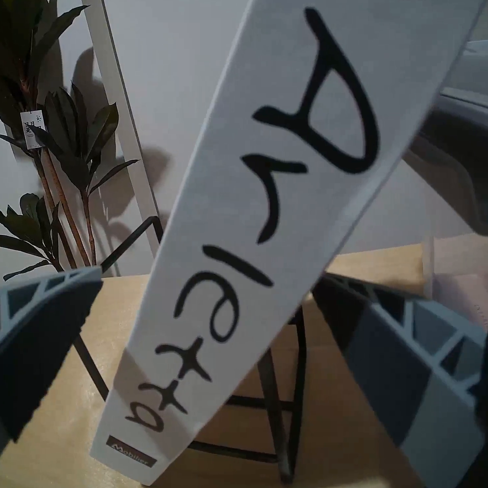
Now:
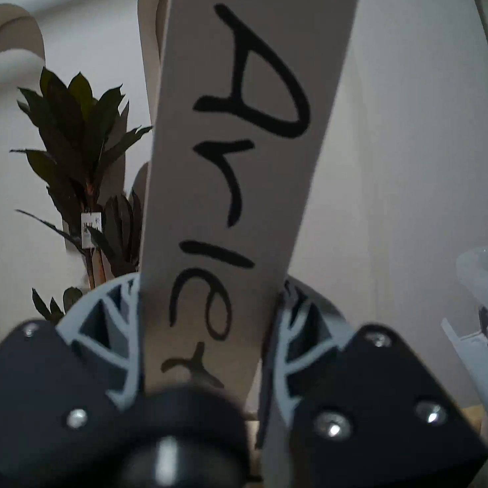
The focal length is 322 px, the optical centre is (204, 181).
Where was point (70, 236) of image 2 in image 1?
[14, 140]
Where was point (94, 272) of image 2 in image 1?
[46, 174]
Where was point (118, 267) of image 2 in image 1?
[68, 163]
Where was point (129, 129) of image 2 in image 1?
[59, 14]
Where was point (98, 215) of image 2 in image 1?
[39, 112]
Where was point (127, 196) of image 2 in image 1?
[68, 91]
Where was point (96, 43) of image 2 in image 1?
out of view
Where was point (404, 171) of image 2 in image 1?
hidden
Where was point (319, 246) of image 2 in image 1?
hidden
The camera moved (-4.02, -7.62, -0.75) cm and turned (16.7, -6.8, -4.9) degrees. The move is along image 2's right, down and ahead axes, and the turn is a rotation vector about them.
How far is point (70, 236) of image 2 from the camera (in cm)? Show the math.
Same point in image 1: (14, 140)
Lens distortion: too large to triangulate
Depth by eye ≈ 121.3 cm
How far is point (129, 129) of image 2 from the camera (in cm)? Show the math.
Same point in image 1: (59, 14)
Lens distortion: too large to triangulate
Depth by eye ≈ 131.1 cm
